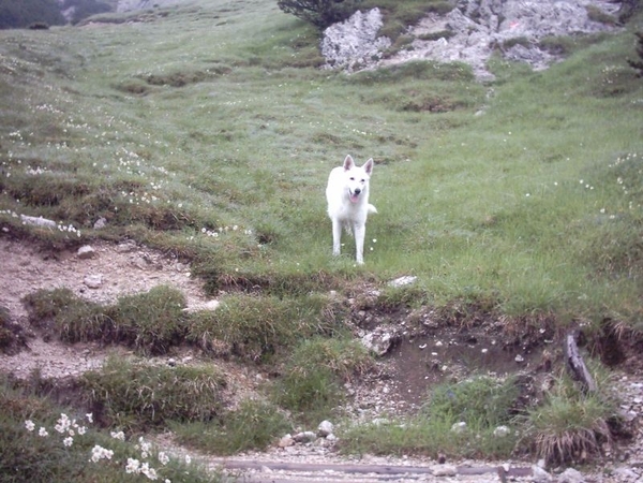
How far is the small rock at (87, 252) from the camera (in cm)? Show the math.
Endpoints: (76, 251), (95, 251)
Actual span ≈ 27.6 cm
Apparent span = 95 - 76 = 19 px
Focal length ≈ 620 px
Distance = focal length × actual span / apparent span = 620 × 27.6 / 19 = 900.6 cm
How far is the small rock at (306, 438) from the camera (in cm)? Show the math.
Endpoints: (293, 440), (316, 434)
Actual span ≈ 25.2 cm
Apparent span = √((316 - 293)² + (440 - 434)²) = 24 px
Distance = focal length × actual span / apparent span = 620 × 25.2 / 24 = 651.0 cm
